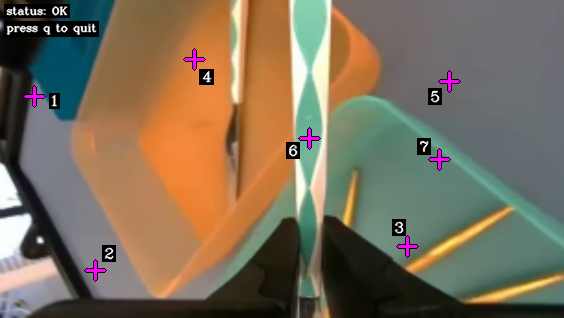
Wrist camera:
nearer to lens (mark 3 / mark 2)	mark 3
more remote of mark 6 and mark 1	mark 1
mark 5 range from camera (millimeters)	187
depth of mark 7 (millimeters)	191
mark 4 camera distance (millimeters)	298
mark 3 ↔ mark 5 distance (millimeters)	99
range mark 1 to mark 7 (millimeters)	581
